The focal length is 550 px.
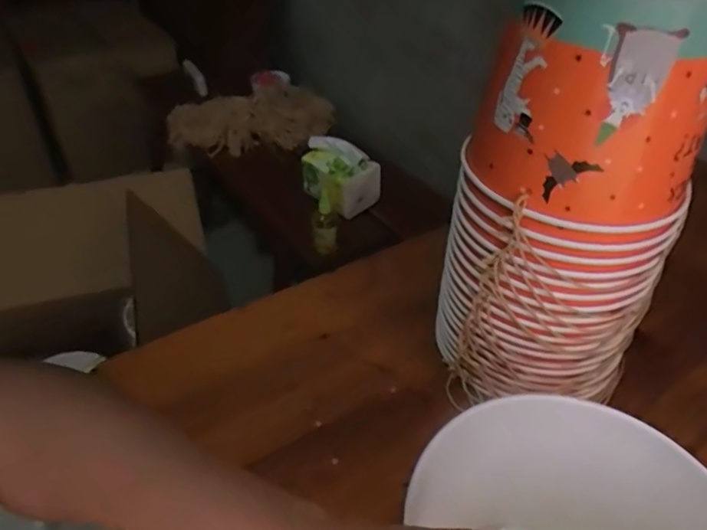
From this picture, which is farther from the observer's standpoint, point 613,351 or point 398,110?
point 398,110

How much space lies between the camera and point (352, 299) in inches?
22.81

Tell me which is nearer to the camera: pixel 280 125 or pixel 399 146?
pixel 280 125

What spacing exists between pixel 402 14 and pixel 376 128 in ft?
1.071

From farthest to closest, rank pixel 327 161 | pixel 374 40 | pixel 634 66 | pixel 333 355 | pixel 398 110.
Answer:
pixel 398 110 → pixel 374 40 → pixel 327 161 → pixel 333 355 → pixel 634 66

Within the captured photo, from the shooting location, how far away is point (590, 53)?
312 mm

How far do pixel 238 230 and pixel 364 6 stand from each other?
0.645 metres

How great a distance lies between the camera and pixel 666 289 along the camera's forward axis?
565 millimetres

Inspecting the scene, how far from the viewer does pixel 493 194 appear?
0.385 meters

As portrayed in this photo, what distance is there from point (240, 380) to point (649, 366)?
374mm

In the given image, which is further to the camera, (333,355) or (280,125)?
(280,125)

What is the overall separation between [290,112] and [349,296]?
2.541 ft

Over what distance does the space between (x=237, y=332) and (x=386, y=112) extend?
112.8 centimetres

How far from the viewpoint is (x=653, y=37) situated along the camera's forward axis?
29.8 cm

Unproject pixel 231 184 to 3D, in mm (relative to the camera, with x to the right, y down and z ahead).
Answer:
(-295, -193, 1339)

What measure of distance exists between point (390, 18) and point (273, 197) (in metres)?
0.516

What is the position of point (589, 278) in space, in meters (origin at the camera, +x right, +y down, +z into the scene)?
(0.163, 0.009, 0.383)

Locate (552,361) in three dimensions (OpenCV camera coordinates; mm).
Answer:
(156, 75, 433)

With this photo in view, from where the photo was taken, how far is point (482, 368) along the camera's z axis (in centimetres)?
46.5

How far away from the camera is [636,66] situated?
0.306 m

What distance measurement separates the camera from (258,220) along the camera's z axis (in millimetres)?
1470

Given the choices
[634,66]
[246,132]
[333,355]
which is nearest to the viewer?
[634,66]

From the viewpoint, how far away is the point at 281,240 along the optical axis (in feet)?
5.003
